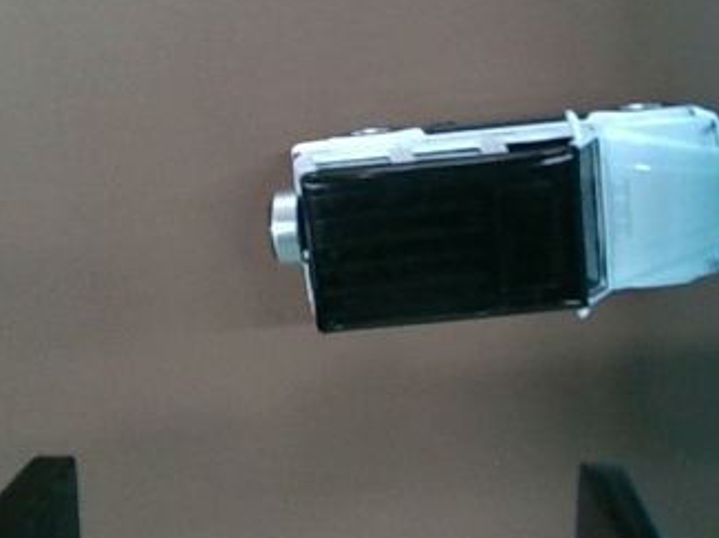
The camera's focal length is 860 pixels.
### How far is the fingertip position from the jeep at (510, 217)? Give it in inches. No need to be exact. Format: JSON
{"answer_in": 3}

